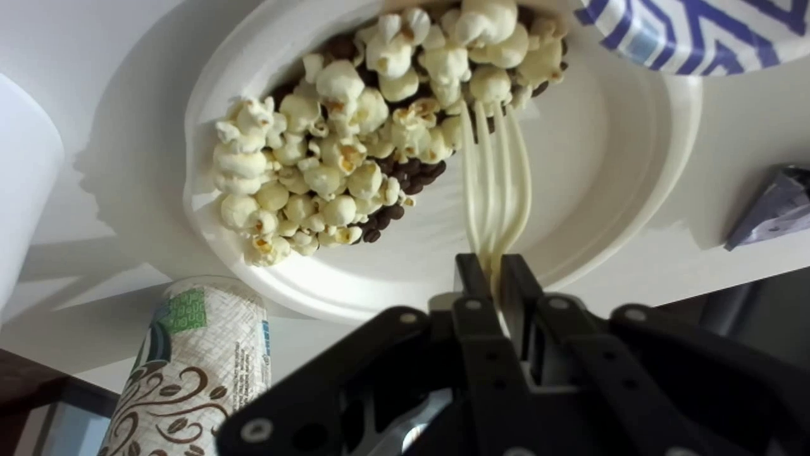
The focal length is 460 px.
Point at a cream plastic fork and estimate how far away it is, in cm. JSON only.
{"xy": [500, 190], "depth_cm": 16.9}
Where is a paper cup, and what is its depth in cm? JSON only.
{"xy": [184, 380], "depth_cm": 21.5}
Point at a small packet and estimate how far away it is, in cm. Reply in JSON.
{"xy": [775, 209], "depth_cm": 25.9}
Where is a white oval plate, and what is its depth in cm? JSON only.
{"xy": [671, 139], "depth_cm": 19.5}
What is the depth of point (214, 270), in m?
0.26
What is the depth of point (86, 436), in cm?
191.7
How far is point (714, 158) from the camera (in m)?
0.24
